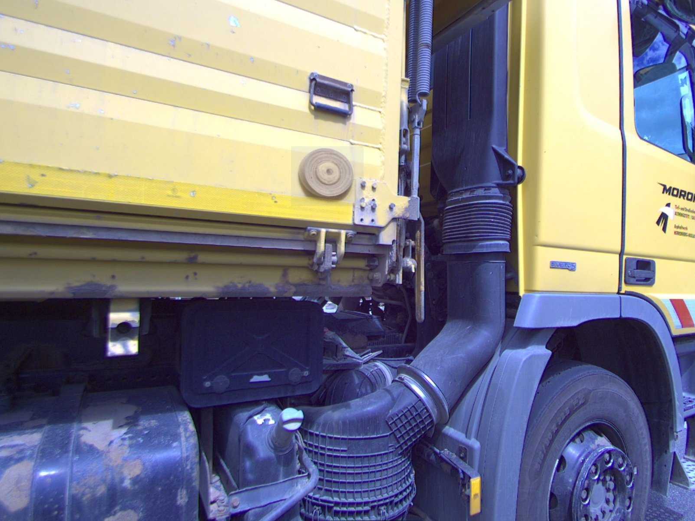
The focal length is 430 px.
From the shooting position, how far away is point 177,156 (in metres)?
1.32

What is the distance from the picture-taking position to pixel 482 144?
163cm

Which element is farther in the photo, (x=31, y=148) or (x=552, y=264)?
(x=552, y=264)

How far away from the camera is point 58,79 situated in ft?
3.71

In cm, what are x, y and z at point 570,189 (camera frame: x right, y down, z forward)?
(92, -28, 171)

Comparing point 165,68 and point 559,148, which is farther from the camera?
point 559,148

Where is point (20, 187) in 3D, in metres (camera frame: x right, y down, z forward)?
(-0.79, -0.17, 1.09)

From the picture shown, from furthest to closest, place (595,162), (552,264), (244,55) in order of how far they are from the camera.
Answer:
1. (595,162)
2. (552,264)
3. (244,55)

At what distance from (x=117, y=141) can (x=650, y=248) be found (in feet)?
7.31

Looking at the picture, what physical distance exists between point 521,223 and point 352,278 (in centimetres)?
166

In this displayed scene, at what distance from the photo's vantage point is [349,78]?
3.98 feet

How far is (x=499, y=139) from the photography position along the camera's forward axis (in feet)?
5.66

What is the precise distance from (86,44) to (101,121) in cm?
19

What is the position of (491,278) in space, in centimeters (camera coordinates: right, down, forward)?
(54, 7, 158)

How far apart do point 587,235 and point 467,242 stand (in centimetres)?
45

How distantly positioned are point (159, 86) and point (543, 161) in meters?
1.24

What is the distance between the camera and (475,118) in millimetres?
1670

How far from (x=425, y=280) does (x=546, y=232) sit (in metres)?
0.75

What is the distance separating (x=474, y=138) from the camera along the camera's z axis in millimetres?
1720

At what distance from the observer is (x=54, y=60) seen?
1.14 metres

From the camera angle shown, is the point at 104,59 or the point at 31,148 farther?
the point at 104,59

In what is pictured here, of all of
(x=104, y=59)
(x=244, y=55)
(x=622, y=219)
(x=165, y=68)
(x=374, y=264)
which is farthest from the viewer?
(x=374, y=264)

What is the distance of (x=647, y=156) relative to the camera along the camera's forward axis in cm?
196
